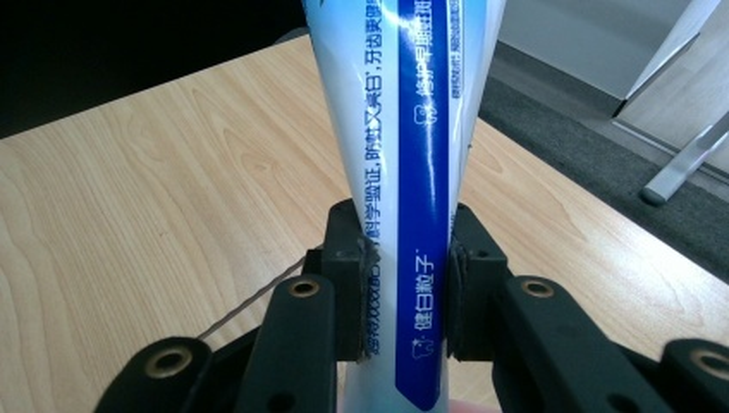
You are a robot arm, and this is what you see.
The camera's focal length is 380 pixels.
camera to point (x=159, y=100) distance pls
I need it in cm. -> Approximately 36.6 centimetres.
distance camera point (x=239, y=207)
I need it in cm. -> Approximately 28.8 centimetres.
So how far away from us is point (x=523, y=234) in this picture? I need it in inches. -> Approximately 11.1 inches.
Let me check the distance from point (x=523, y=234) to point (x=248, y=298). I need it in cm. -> Approximately 20.4 centimetres.
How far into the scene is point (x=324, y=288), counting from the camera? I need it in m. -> Approximately 0.071 metres.
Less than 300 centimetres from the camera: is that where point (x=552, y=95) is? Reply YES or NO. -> YES.
